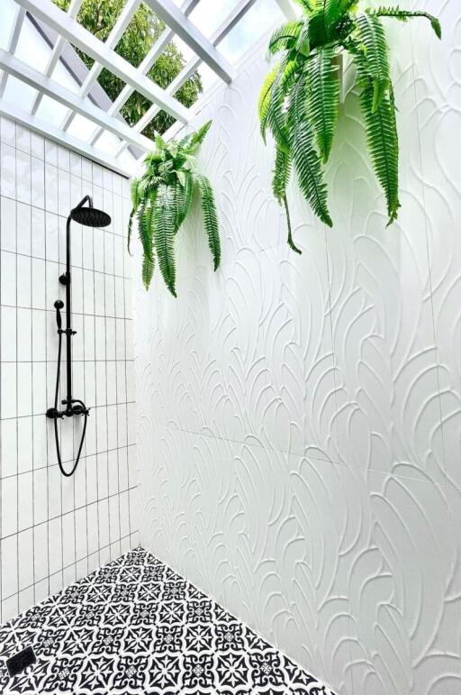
Estimate, in the real 3D scene, the distance from point (223,140) to the fern frond near (382,140). Answer: 0.74 meters
Find the distance between the small hanging plant near (171,204) and the shower hose near (74,412). Answer: 0.98 meters
Which would the camera see as farther away: the fern frond near (382,140) or the shower hose? Answer: the shower hose
Relative to the camera, is the small hanging plant near (171,204) farther off than the black shower fixture? Reply YES or NO. Answer: NO
What distance separates point (121,470) from the camera? Answer: 1.91 meters
Please tell me the depth of point (67,431) as seen from the camera. Answer: 1.71 meters
Based on this photo, what's the distance between the black shower fixture near (66,279) and point (67,431)? Answer: 0.68 meters
